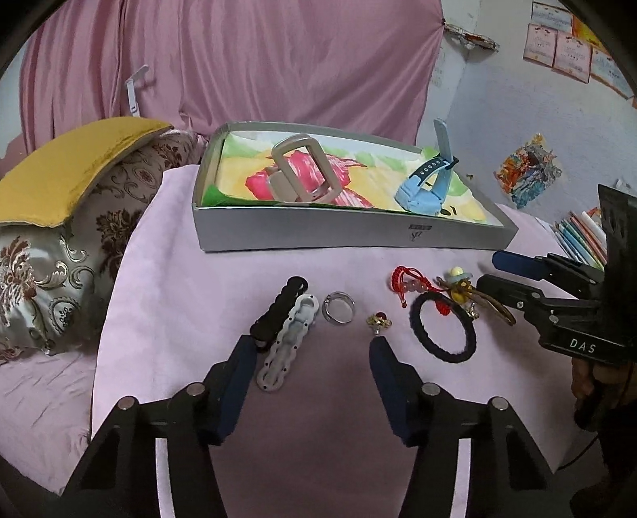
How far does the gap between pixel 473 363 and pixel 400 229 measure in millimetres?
114

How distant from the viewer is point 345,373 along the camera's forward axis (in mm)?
120

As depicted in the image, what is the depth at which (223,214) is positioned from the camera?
141mm

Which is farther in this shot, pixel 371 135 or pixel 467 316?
pixel 371 135

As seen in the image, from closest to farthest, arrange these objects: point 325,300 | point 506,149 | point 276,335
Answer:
point 276,335
point 325,300
point 506,149

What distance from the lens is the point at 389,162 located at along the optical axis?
373 millimetres

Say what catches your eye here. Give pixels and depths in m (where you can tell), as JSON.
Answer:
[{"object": "blue watch", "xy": [428, 187]}, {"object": "grey tray", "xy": [358, 235], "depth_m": 0.182}, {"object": "pink curtain", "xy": [236, 58]}, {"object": "silver ring", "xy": [338, 307]}, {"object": "black clip", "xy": [279, 306], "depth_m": 0.138}, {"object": "yellow cushion", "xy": [71, 171]}]

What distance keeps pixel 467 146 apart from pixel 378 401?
4.955ft

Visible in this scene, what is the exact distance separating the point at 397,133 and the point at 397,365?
1475 millimetres

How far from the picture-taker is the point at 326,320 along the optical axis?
0.142 meters

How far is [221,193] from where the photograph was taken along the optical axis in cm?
13.6

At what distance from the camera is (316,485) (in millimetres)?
76

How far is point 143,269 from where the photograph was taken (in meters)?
0.137

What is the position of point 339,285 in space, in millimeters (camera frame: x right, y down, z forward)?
(14, 18, 163)

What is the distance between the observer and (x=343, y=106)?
1129 mm

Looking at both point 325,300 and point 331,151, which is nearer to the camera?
point 325,300

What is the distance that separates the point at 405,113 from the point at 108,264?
4.852 ft

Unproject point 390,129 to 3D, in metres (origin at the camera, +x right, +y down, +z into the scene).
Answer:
(0.409, -0.745, 1.242)
